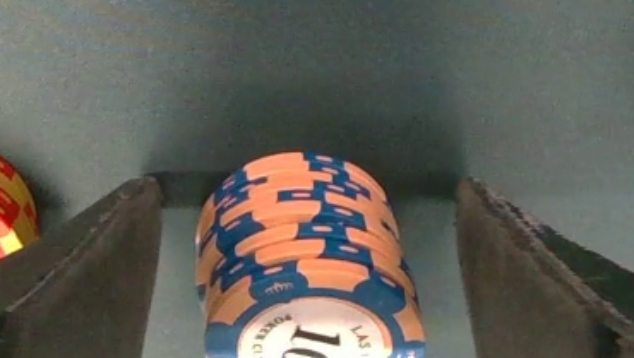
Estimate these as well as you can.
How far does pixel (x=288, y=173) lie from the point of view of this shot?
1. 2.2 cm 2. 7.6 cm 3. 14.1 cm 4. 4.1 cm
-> 3. 14.1 cm
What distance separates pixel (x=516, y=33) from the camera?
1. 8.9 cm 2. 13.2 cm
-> 2. 13.2 cm
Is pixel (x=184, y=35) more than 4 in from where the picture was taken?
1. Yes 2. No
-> 1. Yes
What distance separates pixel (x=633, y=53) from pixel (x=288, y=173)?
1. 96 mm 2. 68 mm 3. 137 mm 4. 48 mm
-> 2. 68 mm
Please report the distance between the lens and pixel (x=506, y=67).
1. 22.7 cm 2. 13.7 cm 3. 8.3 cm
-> 2. 13.7 cm
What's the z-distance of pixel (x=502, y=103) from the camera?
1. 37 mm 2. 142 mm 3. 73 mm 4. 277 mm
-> 2. 142 mm
